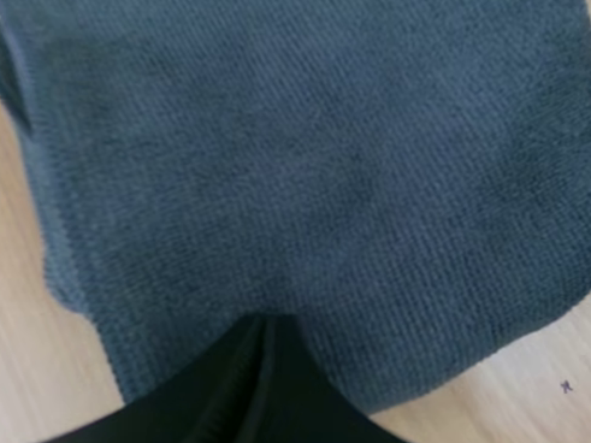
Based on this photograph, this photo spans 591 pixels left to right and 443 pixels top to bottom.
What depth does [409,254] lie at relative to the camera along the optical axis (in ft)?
0.421

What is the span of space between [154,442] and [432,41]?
129 mm

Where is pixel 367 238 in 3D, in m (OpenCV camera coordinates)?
(0.020, 0.005, 0.131)

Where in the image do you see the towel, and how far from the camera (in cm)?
(323, 137), 13.7 cm

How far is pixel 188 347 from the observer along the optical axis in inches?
4.85

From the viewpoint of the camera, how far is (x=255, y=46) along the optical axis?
146mm

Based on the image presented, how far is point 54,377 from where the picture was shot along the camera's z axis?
0.548 ft

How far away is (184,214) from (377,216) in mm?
53

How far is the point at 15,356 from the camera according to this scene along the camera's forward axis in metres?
0.169

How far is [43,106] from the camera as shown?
0.439 ft

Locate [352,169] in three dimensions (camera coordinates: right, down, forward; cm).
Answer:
(1.6, -1.5, 13.5)

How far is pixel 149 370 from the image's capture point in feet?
0.393

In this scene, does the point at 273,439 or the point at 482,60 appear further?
the point at 482,60

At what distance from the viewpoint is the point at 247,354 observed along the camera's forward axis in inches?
3.95

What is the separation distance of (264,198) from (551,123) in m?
0.087

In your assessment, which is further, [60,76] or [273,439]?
[60,76]

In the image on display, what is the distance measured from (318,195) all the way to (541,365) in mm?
93

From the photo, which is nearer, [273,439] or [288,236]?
[273,439]
